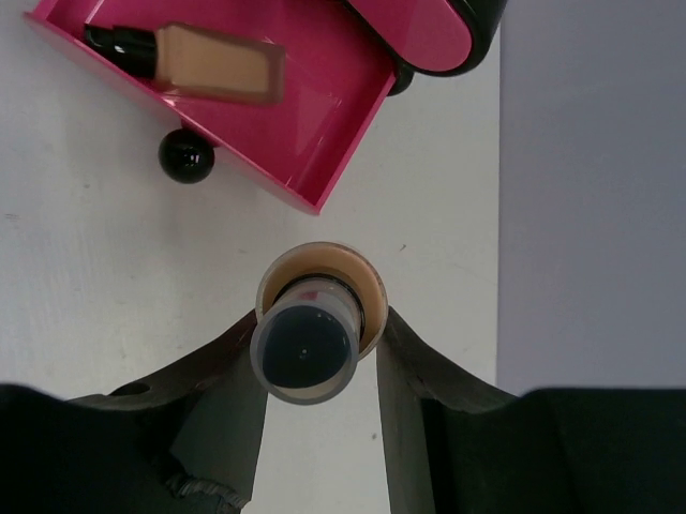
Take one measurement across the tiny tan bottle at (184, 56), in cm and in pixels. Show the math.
Physical size: about 3.4 cm
Endpoints: (180, 94), (188, 26)
Size in pixels = sqrt((188 - 180)^2 + (94 - 26)^2) = 68 px
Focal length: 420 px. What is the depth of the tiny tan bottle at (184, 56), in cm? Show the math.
Distance = focal length * physical size / size in pixels = 420 * 3.4 / 68 = 21.0 cm
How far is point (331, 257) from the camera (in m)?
0.12
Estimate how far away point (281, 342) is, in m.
0.08
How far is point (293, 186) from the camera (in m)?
0.28
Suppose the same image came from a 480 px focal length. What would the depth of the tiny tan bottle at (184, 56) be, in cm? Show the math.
Distance = focal length * physical size / size in pixels = 480 * 3.4 / 68 = 24.0 cm
